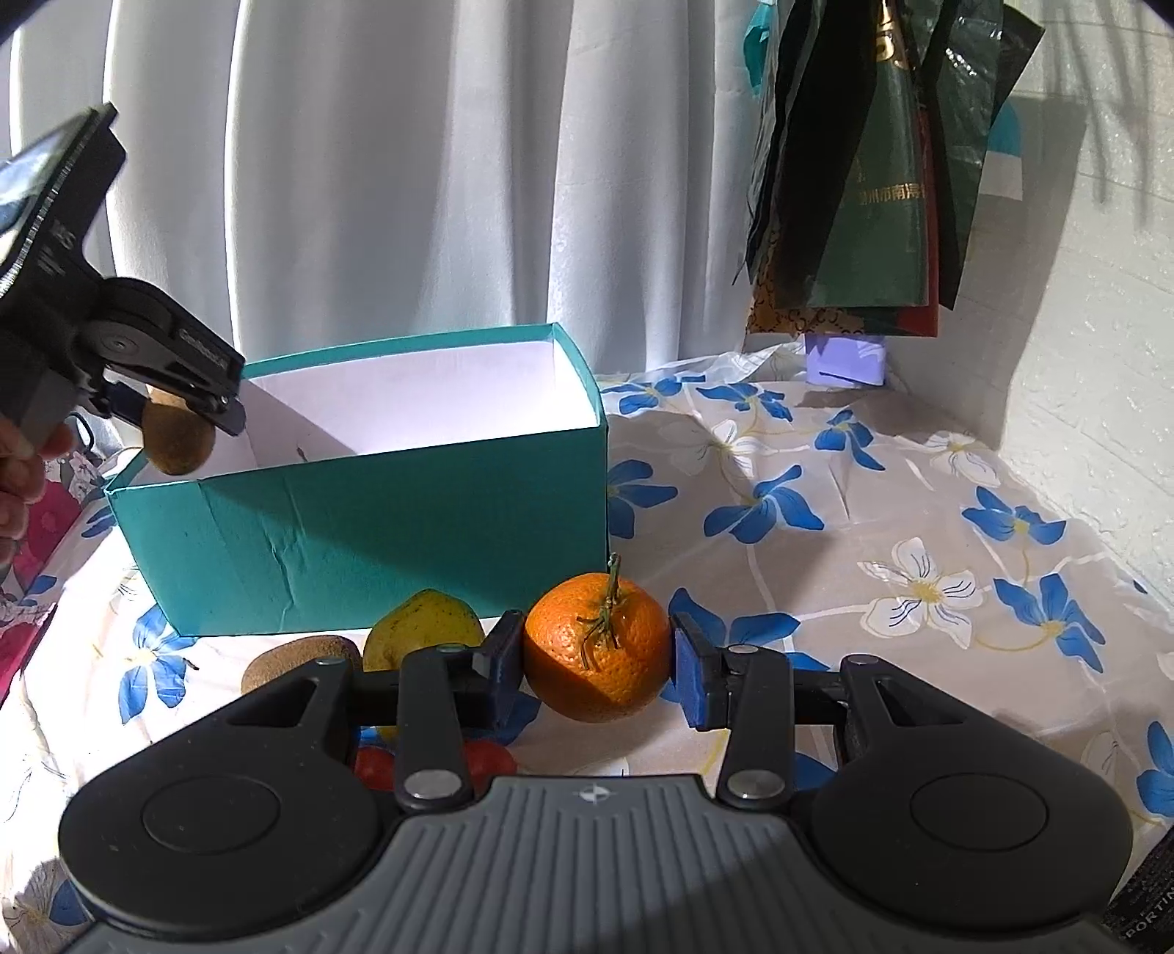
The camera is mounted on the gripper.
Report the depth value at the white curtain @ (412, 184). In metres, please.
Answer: 0.459 m
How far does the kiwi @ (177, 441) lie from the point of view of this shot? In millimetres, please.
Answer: 212 mm
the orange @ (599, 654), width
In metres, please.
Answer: 0.036 m
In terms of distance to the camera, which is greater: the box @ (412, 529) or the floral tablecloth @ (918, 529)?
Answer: the floral tablecloth
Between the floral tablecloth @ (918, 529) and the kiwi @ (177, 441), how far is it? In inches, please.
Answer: 18.7 in
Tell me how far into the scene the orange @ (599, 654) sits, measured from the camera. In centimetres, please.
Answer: 11.6 cm
